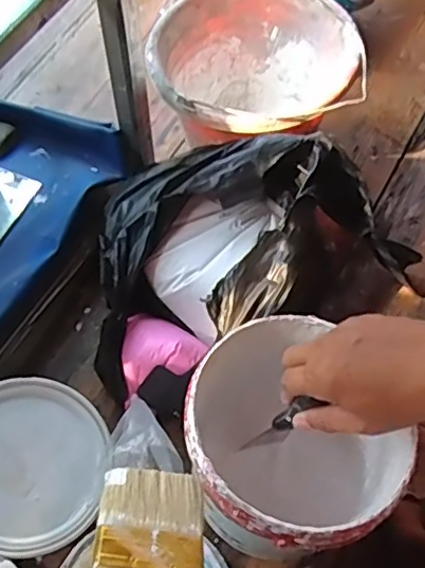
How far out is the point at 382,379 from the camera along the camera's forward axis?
396 mm

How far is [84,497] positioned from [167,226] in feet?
0.995

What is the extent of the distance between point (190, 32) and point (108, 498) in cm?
64.0

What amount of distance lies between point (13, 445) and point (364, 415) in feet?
1.223

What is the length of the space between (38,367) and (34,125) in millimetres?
351

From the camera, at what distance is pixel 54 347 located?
0.687m

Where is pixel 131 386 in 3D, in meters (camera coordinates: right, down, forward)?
(-0.086, 0.109, 0.631)

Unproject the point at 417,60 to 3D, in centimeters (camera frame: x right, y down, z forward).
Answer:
(30.4, -33.0, 96.3)

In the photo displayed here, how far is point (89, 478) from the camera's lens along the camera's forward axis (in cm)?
60.5

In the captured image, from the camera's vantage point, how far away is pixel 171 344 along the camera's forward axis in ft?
2.044

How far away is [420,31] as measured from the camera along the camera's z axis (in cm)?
98.7

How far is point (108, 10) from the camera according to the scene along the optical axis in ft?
1.988

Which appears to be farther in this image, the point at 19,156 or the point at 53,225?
the point at 19,156

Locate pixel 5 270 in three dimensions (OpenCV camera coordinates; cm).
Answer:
(-24.0, -1.6, 69.7)

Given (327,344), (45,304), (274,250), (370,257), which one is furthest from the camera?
(370,257)

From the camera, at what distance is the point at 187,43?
0.825 meters

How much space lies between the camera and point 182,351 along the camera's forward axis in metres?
0.623

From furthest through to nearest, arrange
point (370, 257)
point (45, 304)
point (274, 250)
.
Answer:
point (370, 257) → point (45, 304) → point (274, 250)

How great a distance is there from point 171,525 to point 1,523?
290 millimetres

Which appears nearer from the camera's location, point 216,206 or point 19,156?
point 216,206

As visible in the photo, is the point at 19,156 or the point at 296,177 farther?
the point at 19,156

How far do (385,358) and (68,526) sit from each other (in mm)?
373

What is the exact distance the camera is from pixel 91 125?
0.766 metres
